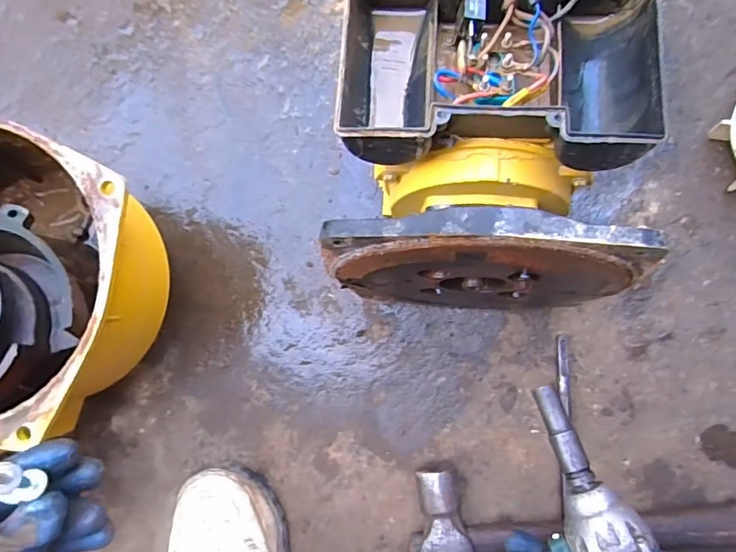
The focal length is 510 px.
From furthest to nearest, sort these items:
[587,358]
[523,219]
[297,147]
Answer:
[297,147]
[587,358]
[523,219]

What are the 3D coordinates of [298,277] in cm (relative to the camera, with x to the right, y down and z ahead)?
(-7.2, 0.2, 53.3)

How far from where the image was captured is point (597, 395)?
49.1 centimetres

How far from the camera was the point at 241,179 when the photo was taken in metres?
0.55

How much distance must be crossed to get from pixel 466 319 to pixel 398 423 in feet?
0.41

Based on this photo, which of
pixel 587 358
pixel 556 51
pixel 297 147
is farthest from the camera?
pixel 297 147

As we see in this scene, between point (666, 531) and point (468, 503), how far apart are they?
181mm

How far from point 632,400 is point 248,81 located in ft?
1.69

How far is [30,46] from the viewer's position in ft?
1.95

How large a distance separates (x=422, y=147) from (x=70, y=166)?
0.26 metres

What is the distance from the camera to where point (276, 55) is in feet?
1.83

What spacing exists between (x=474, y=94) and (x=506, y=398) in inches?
11.90

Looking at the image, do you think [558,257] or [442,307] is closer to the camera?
[558,257]

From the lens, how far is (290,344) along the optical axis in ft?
1.73

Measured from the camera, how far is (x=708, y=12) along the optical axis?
20.41 inches

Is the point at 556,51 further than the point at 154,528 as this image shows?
No

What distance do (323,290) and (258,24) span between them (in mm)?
297

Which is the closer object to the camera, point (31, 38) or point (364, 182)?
point (364, 182)

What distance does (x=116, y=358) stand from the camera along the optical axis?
0.45 m

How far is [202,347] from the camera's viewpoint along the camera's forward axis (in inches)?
21.18

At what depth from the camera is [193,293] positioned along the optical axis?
544mm

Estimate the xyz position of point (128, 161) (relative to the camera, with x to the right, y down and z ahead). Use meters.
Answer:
(-0.258, -0.123, 0.568)

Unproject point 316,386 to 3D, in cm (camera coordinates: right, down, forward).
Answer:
(-5.2, 11.5, 52.3)
